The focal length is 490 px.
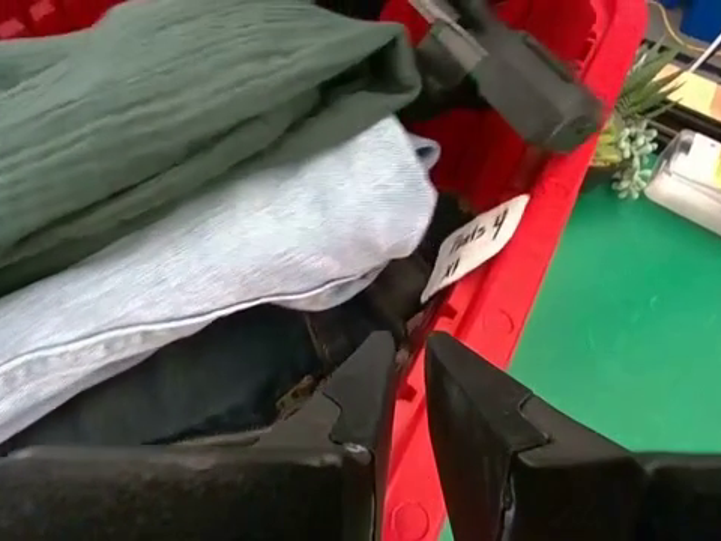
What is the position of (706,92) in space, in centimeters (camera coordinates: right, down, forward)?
(41.6, -21.4, 58.0)

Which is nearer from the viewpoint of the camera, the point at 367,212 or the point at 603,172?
the point at 367,212

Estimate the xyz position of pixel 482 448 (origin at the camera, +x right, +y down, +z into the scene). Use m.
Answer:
(0.018, 0.026, 0.072)

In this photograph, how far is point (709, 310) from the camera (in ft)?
1.370

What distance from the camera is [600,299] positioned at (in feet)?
1.366

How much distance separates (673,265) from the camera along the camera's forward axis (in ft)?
1.447

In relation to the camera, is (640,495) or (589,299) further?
(589,299)

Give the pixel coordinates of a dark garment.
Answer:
(176, 398)

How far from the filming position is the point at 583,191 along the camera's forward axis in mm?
470

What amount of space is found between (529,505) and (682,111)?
0.635m

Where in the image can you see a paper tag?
(478, 239)

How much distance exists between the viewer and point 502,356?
0.175 metres

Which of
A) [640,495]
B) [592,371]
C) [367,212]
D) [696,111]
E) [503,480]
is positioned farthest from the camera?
[696,111]

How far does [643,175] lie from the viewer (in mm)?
454

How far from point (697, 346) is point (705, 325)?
2.4 centimetres

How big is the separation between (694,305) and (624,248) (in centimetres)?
7.5

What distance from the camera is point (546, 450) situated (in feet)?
0.191

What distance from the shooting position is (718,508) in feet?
0.112
